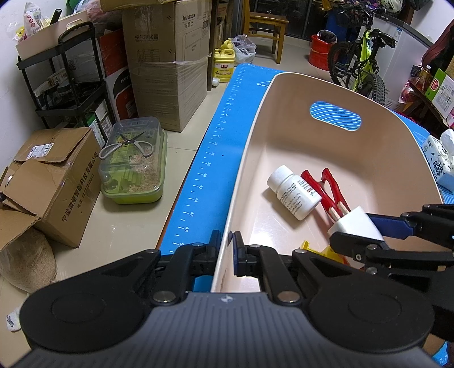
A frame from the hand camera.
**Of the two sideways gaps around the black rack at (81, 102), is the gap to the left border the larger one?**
no

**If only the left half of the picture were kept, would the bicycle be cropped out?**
yes

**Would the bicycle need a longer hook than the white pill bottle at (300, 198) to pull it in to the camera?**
yes

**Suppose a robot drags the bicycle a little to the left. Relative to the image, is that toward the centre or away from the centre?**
toward the centre

